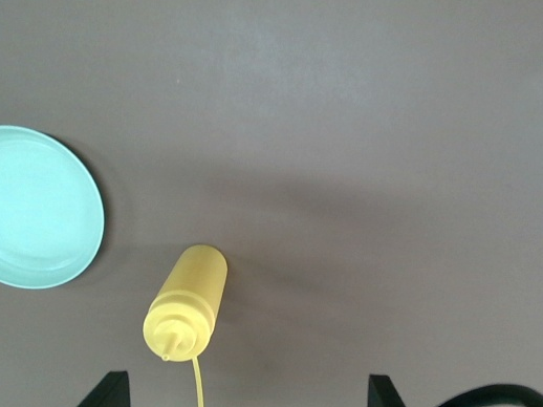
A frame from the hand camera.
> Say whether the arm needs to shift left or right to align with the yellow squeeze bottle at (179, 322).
left
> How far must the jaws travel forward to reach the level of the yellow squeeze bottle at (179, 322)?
0.192 meters
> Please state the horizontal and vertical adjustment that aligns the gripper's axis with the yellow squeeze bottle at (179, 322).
left by 0.075 meters; down by 0.040 meters
